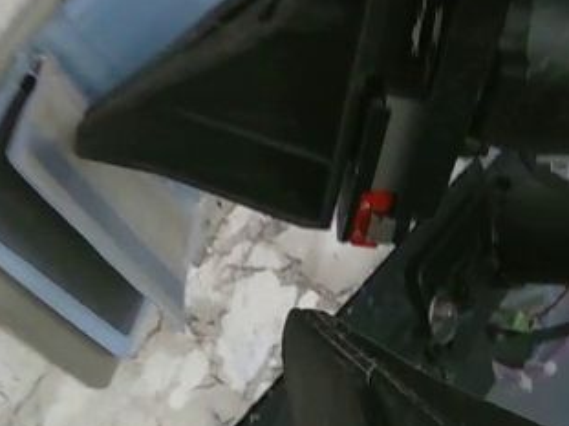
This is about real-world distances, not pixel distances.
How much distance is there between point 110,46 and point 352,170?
0.343 ft

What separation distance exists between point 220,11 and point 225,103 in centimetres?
2.8

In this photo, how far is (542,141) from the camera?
0.209 metres

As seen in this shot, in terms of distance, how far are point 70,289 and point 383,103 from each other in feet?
0.424

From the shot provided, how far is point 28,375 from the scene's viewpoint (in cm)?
25.9

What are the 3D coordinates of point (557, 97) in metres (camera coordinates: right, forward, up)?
(0.060, 0.199, 0.026)

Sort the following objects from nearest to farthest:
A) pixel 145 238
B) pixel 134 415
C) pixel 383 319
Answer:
1. pixel 145 238
2. pixel 134 415
3. pixel 383 319

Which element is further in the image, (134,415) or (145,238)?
(134,415)

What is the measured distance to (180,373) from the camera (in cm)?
31.7

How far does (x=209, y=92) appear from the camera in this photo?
22.0 cm

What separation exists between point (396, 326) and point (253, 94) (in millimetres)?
256

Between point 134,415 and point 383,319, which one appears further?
point 383,319

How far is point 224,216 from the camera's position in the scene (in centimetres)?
33.9

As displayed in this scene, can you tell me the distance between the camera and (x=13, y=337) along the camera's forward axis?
25.4 centimetres

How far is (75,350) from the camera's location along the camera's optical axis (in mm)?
274

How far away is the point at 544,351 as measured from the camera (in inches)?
22.78

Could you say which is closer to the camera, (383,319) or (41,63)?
(41,63)

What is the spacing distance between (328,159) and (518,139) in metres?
0.046

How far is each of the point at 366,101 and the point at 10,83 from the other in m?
0.120

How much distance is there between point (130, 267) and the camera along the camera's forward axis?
0.264m

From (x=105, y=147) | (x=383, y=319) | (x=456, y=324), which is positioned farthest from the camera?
(x=456, y=324)

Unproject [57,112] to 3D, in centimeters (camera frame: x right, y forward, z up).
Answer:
(-7.2, 24.5, 3.2)

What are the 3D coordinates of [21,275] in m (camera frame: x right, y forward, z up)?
(-0.087, 0.252, -0.021)
